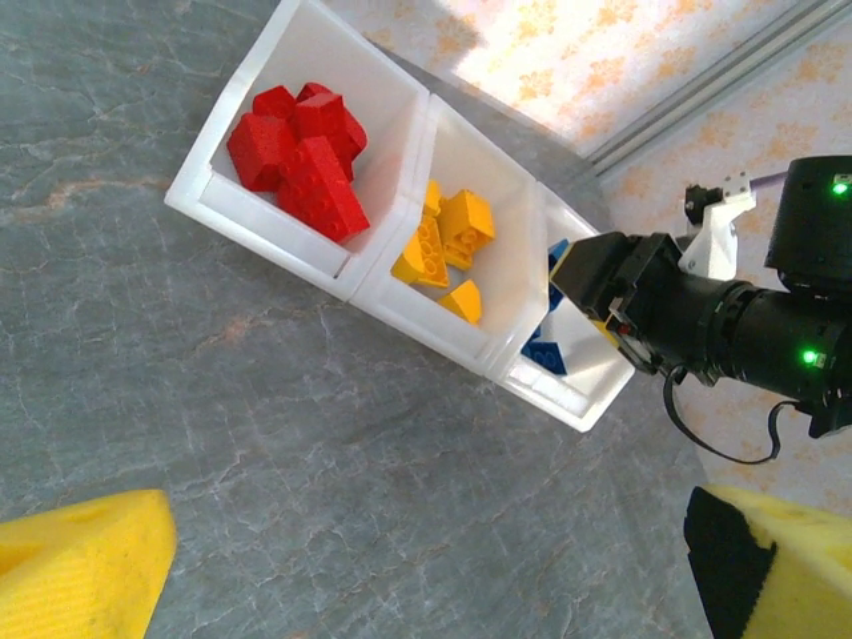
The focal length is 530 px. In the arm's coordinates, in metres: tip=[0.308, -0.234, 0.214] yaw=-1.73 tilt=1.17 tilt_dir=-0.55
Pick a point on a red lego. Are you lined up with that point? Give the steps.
Red lego: pixel (261, 140)
Going straight down, the gripper lands at: (125, 592)
Gap right in the picture ≈ 0.000 m
Gap up in the picture ≈ 0.257 m
Picture right, in the arm's axes = (cos(yaw), sin(yaw)) = (cos(-1.73), sin(-1.73)) = (-0.159, -0.987)
Picture up, in the arm's axes = (-sin(yaw), cos(yaw)) = (0.987, -0.159)
Move = gap right * picture right + gap up * picture up = 0.000 * (-0.159, -0.987) + 0.257 * (0.987, -0.159) = (0.254, -0.041) m
Target = tip + move = (0.308, -0.234) + (0.254, -0.041) = (0.562, -0.275) m
Distance to move = sqrt(0.254^2 + (-0.041)^2) = 0.257 m
Lined up (within 0.02 m)? 0.257 >= 0.02, so no
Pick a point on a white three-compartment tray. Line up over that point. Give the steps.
White three-compartment tray: pixel (421, 140)
Going straight down, the gripper lands at: (125, 592)
Gap right in the picture ≈ 0.094 m
Gap up in the picture ≈ 0.286 m
Picture right, in the arm's axes = (cos(yaw), sin(yaw)) = (cos(-1.73), sin(-1.73)) = (-0.159, -0.987)
Picture up, in the arm's axes = (-sin(yaw), cos(yaw)) = (0.987, -0.159)
Move = gap right * picture right + gap up * picture up = 0.094 * (-0.159, -0.987) + 0.286 * (0.987, -0.159) = (0.267, -0.138) m
Target = tip + move = (0.308, -0.234) + (0.267, -0.138) = (0.575, -0.372) m
Distance to move = sqrt(0.267^2 + (-0.138)^2) = 0.301 m
Lined up before moving (within 0.02 m)? 0.301 >= 0.02, so no
